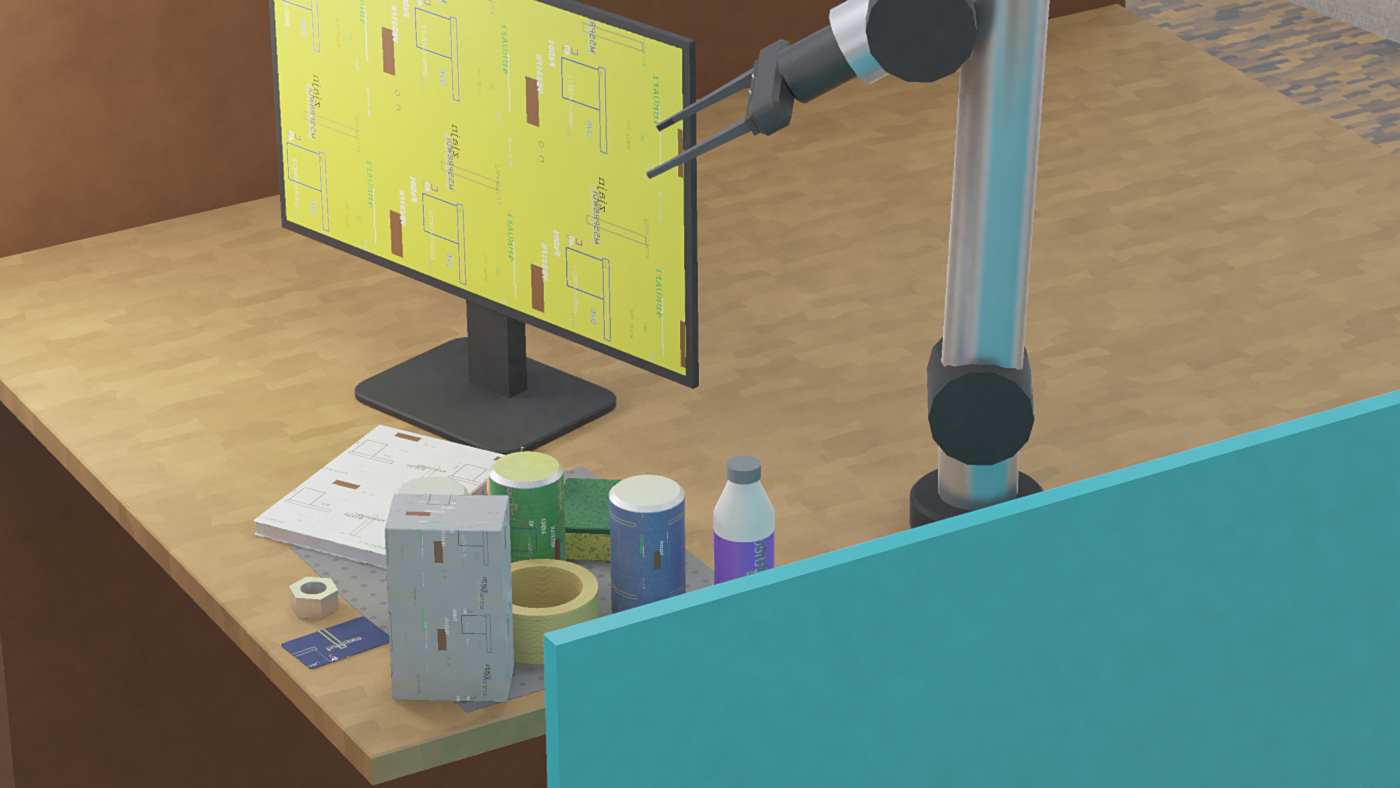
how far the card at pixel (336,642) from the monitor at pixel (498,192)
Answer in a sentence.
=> distance from the card at pixel (336,642) to the monitor at pixel (498,192) is roughly 0.52 m
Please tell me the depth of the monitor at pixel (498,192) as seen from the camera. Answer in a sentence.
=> The estimated depth of the monitor at pixel (498,192) from the camera is 4.09 m.
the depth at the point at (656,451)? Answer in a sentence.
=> The point at (656,451) is at a depth of 4.11 m.
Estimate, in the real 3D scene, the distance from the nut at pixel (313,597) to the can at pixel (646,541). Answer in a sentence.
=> The actual distance between the nut at pixel (313,597) and the can at pixel (646,541) is close to 0.30 m.
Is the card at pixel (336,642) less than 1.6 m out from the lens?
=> No.
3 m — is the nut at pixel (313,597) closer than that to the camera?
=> No.
